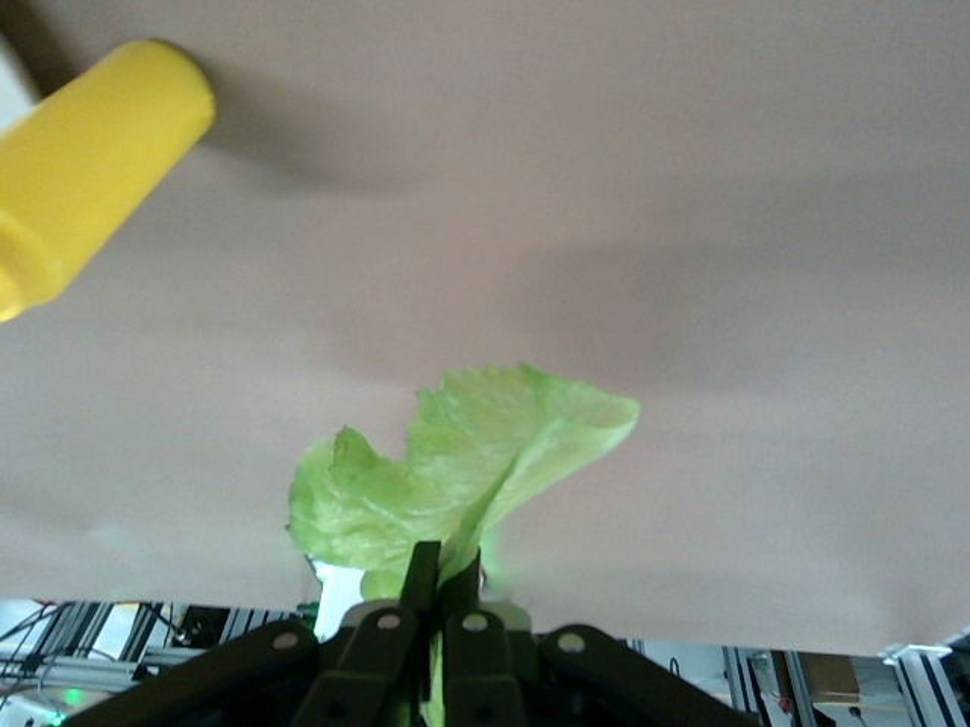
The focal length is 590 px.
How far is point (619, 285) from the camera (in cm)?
34.8
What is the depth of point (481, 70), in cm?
26.6
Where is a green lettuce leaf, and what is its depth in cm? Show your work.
Pixel: (500, 432)
Edge pixels: (306, 552), (602, 391)
Apparent span = √((602 - 306)² + (552 - 391)²) = 337 px
Real span ≈ 9.5 cm
Depth = focal length × real span / apparent span = 590 × 9.5 / 337 = 16.6 cm
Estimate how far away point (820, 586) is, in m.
0.622
